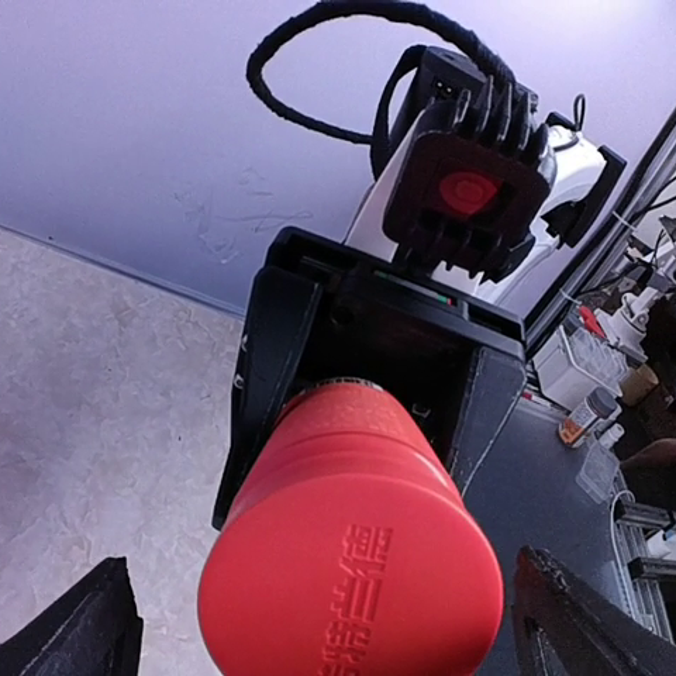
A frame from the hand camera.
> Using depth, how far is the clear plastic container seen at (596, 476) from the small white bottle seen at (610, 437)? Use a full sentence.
The direct distance between the clear plastic container seen at (596, 476) and the small white bottle seen at (610, 437) works out to 11.8 cm.
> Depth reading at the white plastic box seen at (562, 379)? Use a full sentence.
From where the picture was taken, the white plastic box seen at (562, 379) is about 81.4 cm away.
